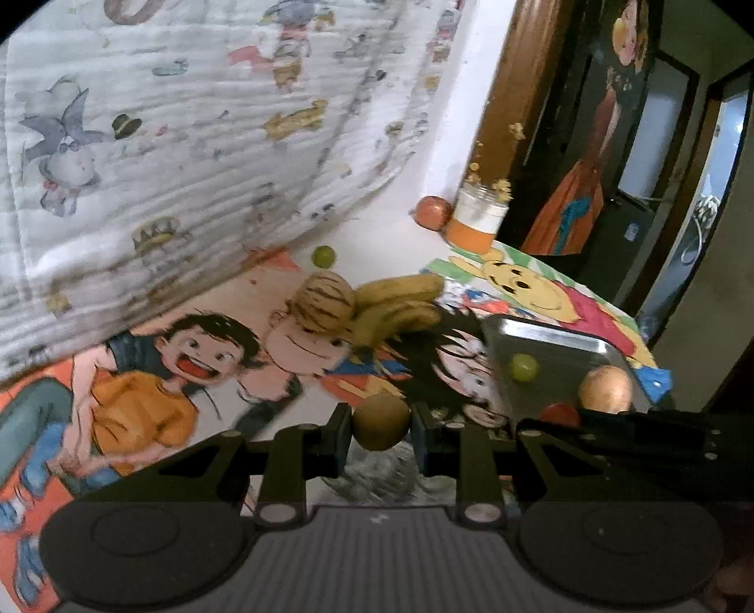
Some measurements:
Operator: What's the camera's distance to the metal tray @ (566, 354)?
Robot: 367 mm.
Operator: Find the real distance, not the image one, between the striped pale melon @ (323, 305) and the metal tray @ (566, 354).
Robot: 284 mm.
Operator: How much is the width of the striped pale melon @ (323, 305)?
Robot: 47 mm.
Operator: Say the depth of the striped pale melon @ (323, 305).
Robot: 267 mm.
